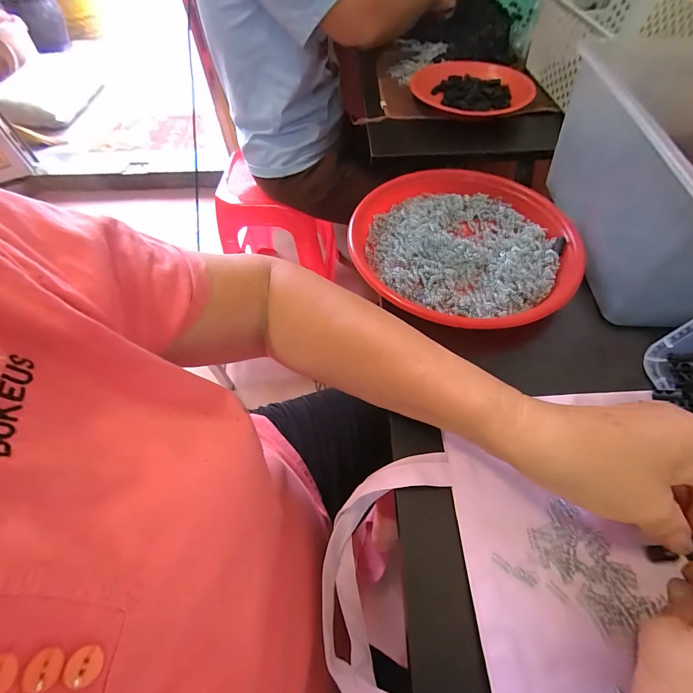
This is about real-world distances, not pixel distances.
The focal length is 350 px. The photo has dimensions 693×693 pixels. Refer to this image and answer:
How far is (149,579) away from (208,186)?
6.355 feet

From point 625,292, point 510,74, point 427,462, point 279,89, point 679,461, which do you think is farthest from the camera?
point 279,89

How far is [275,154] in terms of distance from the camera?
31.98 inches

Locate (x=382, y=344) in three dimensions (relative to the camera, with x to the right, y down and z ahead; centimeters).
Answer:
(2.6, -0.1, 24.8)

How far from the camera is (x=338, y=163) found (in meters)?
0.84

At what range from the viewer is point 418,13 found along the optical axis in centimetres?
73.1

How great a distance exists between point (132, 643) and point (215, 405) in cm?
11.5

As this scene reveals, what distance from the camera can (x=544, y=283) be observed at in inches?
13.89

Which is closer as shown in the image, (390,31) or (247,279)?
(247,279)

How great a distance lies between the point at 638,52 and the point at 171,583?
0.75 metres

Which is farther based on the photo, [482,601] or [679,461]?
[482,601]

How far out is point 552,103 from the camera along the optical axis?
58.5 centimetres

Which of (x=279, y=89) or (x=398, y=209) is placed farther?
(x=279, y=89)

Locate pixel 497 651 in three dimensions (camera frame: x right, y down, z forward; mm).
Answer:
(89, 180, 206)

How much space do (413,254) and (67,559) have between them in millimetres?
356

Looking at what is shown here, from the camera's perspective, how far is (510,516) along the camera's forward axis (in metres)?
0.25

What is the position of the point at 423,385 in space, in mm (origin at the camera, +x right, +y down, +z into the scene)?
(51, 25, 229)

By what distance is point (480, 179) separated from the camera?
0.43 meters

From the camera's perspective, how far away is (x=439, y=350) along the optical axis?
0.24m

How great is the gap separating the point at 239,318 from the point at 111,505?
14.2 cm

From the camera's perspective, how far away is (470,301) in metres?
0.35

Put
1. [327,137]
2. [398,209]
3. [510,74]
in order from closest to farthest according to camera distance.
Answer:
1. [398,209]
2. [510,74]
3. [327,137]

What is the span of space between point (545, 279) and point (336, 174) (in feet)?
2.07
